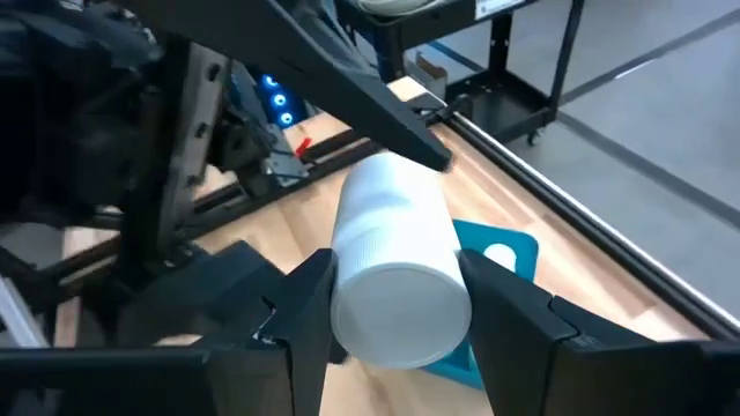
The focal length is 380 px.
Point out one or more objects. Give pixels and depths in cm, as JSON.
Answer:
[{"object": "held bottle", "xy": [394, 264], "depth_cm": 8.6}]

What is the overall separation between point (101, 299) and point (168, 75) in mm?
80

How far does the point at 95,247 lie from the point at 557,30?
9.122 feet

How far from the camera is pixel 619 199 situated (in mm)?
1575

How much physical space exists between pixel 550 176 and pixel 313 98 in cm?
183.3

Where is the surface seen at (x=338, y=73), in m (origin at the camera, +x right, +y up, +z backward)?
(-0.007, 0.033, -0.094)

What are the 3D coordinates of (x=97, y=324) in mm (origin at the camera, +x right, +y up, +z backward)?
(-94, -41, -129)

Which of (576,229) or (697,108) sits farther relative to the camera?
(697,108)

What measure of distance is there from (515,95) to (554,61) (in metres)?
0.63

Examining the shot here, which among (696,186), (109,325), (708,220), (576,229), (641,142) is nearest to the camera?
(109,325)

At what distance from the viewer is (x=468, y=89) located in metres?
1.90

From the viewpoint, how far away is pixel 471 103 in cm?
73.1

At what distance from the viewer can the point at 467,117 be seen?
739 millimetres

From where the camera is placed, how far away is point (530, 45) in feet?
7.79

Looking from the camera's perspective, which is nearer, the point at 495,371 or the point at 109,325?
the point at 495,371

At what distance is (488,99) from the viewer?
1835 mm

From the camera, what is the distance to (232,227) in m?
0.64

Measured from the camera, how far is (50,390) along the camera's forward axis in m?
0.03
